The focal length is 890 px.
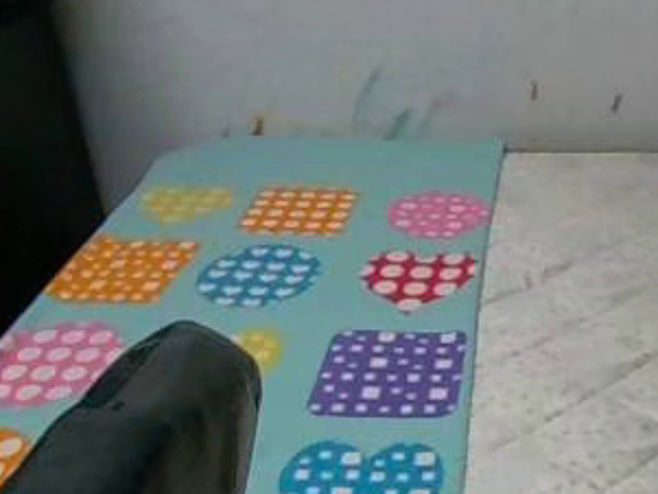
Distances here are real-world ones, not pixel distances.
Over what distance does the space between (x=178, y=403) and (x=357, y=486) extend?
0.632 m

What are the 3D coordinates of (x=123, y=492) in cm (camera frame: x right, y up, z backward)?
(-1.5, -1.8, -6.7)

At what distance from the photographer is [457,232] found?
3.413ft

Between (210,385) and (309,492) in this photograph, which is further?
(309,492)

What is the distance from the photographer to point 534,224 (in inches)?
41.49

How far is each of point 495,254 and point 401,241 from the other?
0.366ft

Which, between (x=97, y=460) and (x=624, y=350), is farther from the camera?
(x=624, y=350)

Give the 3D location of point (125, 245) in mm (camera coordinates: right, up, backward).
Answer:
(-228, -2, -1073)

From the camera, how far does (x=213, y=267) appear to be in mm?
1019

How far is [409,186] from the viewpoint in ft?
3.811

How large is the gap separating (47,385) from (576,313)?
19.99 inches

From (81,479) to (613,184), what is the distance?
1143 mm

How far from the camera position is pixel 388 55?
127.8 centimetres

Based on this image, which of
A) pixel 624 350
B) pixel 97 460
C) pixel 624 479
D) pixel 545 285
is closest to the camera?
pixel 97 460

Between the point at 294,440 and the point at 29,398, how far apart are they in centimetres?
25.5

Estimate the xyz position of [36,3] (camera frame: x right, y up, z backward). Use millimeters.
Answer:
(-326, 274, -1112)

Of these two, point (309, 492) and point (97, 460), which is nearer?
point (97, 460)

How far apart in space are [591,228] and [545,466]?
428mm

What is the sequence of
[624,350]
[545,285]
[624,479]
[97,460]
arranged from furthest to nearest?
[545,285], [624,350], [624,479], [97,460]

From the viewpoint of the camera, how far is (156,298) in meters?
0.969

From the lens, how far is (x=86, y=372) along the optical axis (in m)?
0.867

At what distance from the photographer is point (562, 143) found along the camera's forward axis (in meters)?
1.272

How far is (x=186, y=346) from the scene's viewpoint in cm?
9.1
